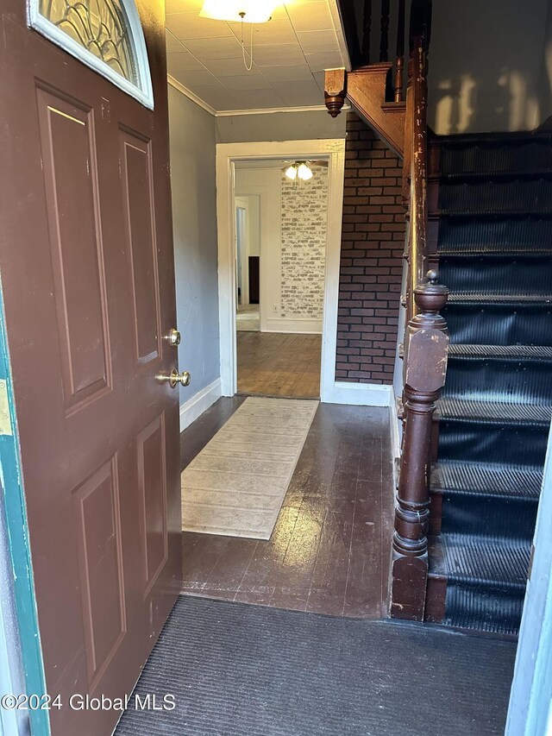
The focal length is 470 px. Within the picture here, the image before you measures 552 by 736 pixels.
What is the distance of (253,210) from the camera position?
34.0 feet

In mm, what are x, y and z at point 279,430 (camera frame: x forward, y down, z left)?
(3672, 493, -24)

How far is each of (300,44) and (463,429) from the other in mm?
2170

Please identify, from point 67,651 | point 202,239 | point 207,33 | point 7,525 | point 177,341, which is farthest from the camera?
point 202,239

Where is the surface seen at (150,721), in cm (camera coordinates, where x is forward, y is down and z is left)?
(138, 104, 37)

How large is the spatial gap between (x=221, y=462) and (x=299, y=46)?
2.48m

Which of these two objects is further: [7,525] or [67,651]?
[67,651]

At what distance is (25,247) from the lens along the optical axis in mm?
870

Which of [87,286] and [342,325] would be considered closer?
[87,286]

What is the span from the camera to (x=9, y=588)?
0.91 meters

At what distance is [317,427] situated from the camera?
3756 mm

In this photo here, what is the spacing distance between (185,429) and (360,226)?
222cm

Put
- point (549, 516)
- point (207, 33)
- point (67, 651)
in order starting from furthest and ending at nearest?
point (207, 33)
point (67, 651)
point (549, 516)

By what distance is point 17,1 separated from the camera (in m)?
0.82

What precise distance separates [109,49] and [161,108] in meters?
0.29

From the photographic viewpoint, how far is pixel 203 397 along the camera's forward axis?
4.07m

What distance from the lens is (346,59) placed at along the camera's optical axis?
2.65 metres

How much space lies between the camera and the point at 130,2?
1237 millimetres

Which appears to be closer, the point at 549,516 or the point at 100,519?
the point at 549,516

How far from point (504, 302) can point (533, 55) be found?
2.60 m

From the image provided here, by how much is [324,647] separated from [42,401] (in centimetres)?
132

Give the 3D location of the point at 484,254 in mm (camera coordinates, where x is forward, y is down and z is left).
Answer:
(2314, -562, -1029)

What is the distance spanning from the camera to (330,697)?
1.46 metres
